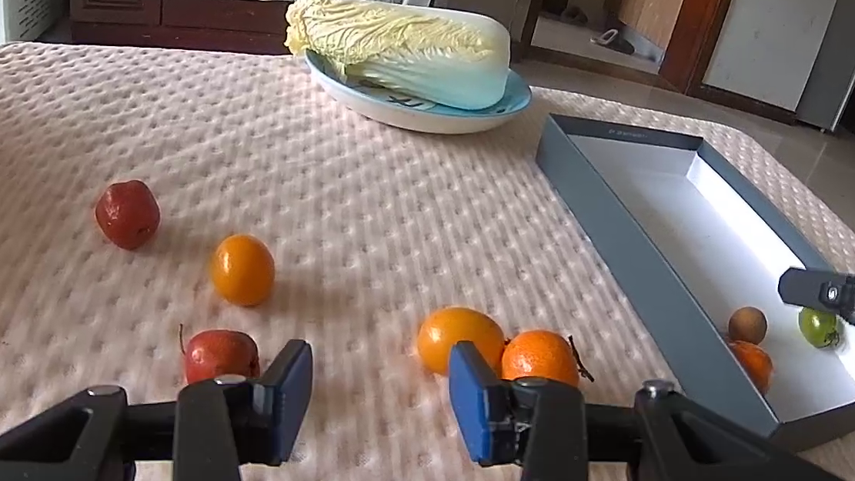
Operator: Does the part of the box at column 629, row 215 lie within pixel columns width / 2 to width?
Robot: yes
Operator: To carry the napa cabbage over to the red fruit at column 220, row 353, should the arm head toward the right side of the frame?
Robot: no
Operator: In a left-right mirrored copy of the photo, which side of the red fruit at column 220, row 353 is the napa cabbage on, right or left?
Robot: left
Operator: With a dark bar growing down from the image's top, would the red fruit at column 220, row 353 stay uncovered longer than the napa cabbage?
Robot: yes
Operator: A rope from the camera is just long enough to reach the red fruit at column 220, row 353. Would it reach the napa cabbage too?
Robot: no
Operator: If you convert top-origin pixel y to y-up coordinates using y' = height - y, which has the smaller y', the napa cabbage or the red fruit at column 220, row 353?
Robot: the red fruit
